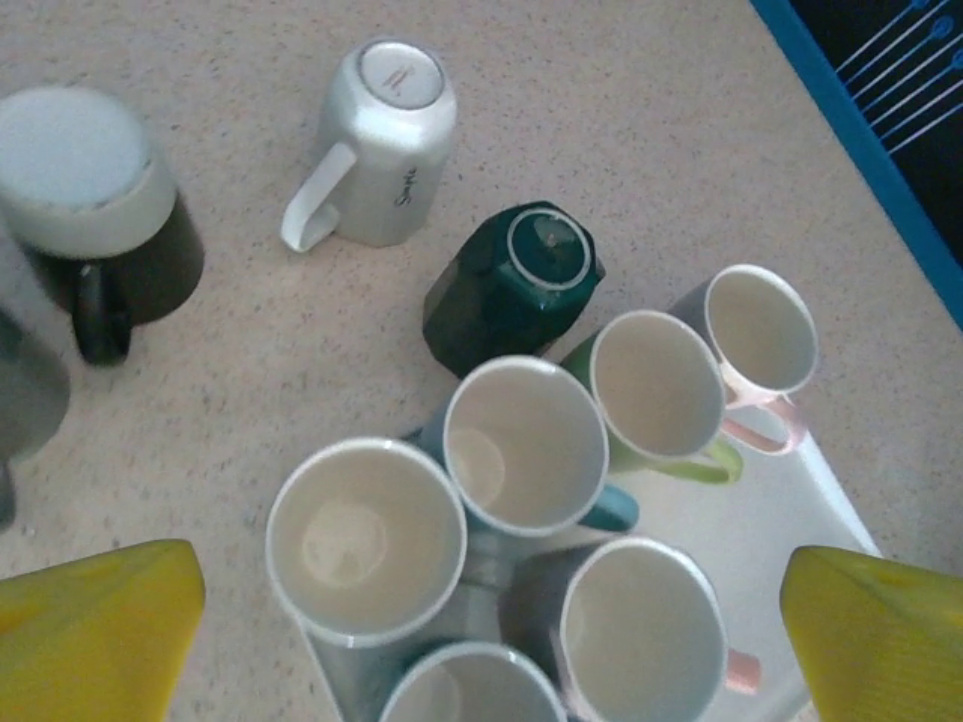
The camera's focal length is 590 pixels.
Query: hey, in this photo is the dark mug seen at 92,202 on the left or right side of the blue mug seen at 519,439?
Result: Left
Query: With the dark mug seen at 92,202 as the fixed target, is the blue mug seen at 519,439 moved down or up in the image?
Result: Up
